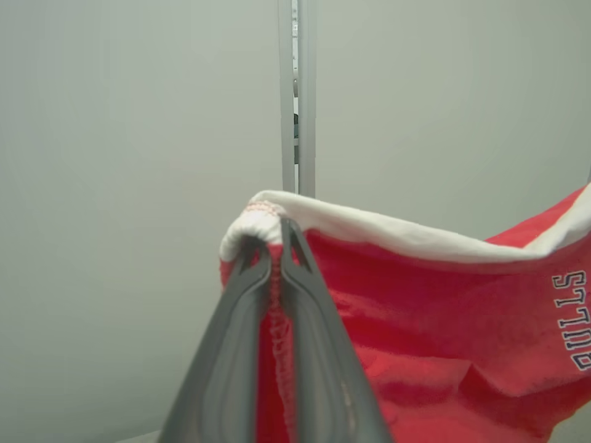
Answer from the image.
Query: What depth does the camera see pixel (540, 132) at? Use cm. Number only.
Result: 77.7
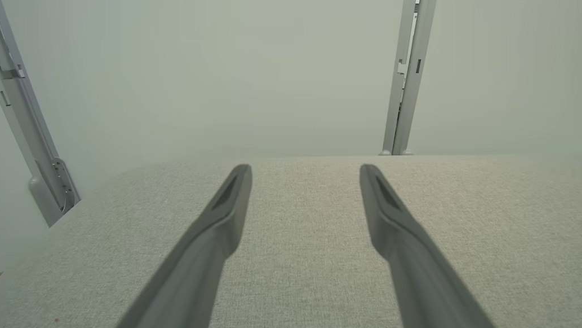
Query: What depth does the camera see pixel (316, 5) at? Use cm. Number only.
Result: 62.8
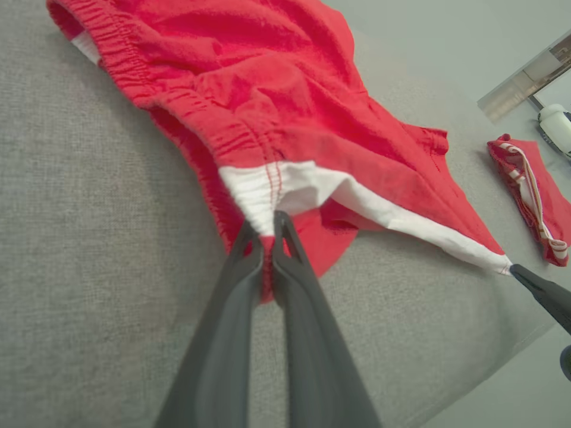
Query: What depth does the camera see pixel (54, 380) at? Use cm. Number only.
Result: 9.8
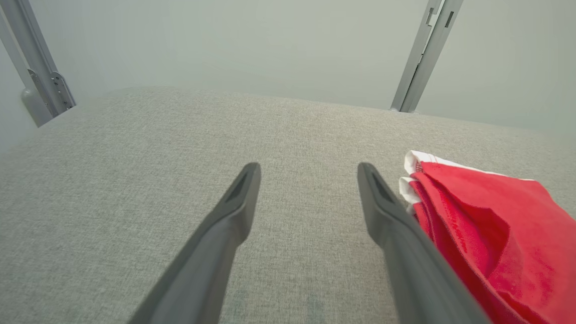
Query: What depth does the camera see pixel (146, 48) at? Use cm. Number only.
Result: 63.3
